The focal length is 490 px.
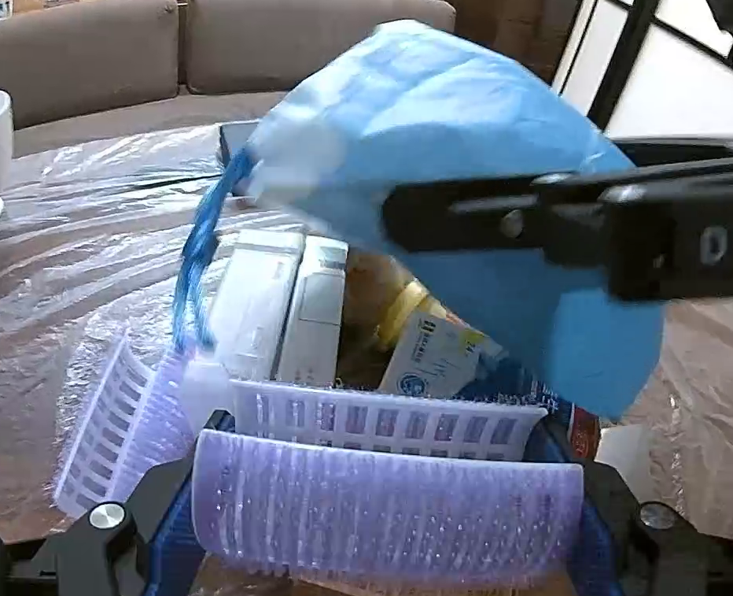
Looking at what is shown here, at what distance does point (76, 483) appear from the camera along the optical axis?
116 millimetres

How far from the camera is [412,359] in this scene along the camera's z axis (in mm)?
155

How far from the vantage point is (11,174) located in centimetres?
25.8

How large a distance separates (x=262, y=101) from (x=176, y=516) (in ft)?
4.86

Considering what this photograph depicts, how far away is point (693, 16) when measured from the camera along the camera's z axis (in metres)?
0.74

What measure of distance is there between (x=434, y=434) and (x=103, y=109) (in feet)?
4.89

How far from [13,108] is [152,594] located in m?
1.52

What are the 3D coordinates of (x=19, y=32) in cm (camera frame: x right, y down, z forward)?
(-98.3, -74.7, 95.8)

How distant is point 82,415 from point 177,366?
0.207 ft

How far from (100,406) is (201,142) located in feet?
0.76

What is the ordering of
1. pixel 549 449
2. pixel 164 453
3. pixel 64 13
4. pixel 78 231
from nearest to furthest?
pixel 549 449, pixel 164 453, pixel 78 231, pixel 64 13

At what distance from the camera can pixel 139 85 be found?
1.24m

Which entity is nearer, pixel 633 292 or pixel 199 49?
pixel 633 292

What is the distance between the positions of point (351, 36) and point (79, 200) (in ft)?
4.67

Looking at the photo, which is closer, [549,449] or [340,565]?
[340,565]

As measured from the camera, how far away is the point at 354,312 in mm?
189

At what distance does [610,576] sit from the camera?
6.3cm

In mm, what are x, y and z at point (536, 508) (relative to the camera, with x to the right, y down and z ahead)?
(31, 39, 80)

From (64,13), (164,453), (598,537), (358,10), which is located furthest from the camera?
(358,10)

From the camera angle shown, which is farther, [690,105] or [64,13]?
[64,13]

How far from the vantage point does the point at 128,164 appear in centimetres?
28.2

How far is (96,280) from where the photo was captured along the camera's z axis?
0.684 feet

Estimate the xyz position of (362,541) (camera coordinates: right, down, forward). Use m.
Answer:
(-0.001, 0.043, 0.080)
